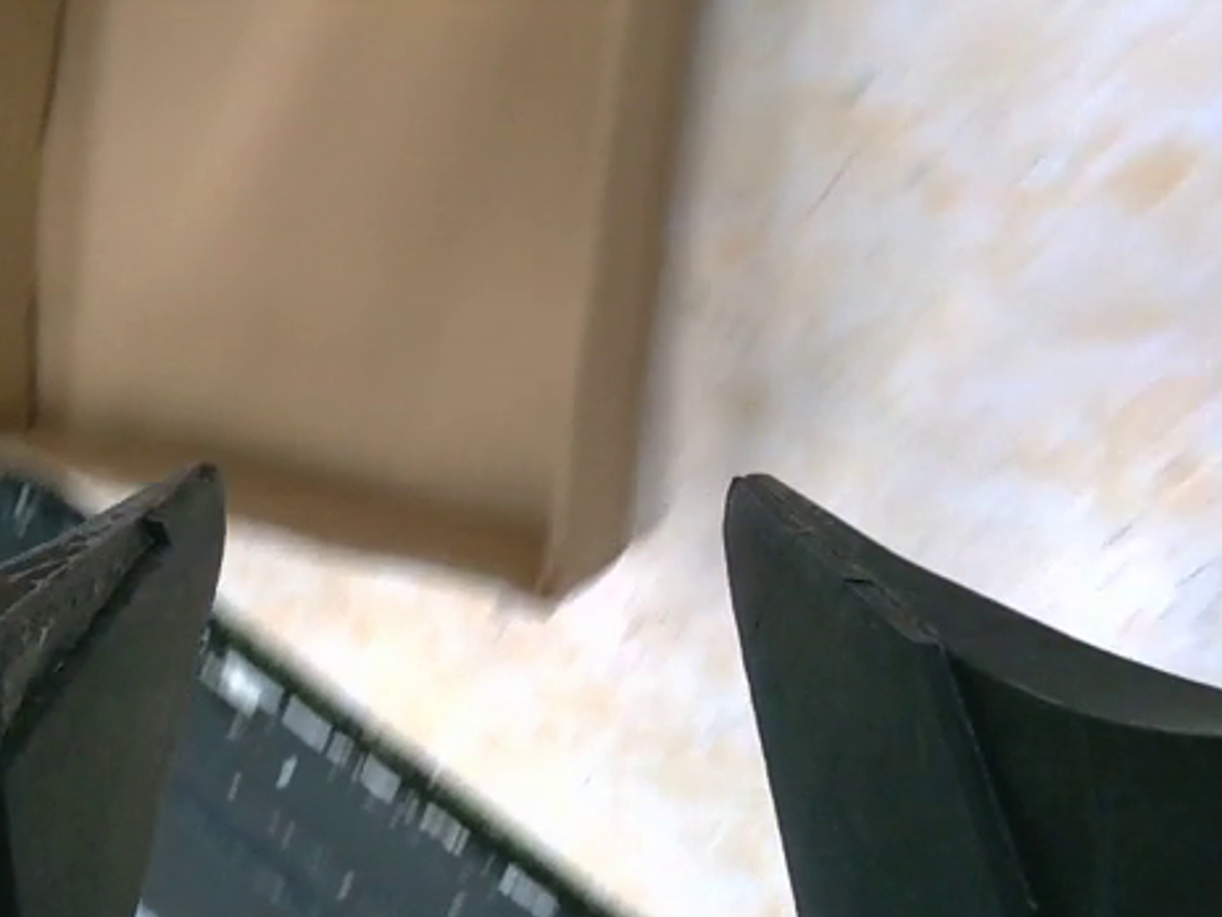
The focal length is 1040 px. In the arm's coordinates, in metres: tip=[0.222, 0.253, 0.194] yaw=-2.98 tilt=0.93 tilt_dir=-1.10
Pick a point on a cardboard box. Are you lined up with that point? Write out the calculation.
Cardboard box: pixel (298, 14)
Where the gripper would land, going straight down: (688, 427)
Offset right in the picture ≈ -0.138 m
Offset up in the picture ≈ 0.141 m
Picture right, in the arm's axes = (cos(yaw), sin(yaw)) = (cos(-2.98), sin(-2.98)) = (-0.987, -0.161)
Picture up, in the arm's axes = (-sin(yaw), cos(yaw)) = (0.161, -0.987)
Move = offset right × picture right + offset up × picture up = -0.138 × (-0.987, -0.161) + 0.141 × (0.161, -0.987) = (0.159, -0.117) m
Target = tip + move = (0.222, 0.253) + (0.159, -0.117) = (0.381, 0.136) m
Distance to move = √(0.159² + (-0.117)²) = 0.197 m
Lined up (within 0.02 m)? 0.197 ≥ 0.02, so no
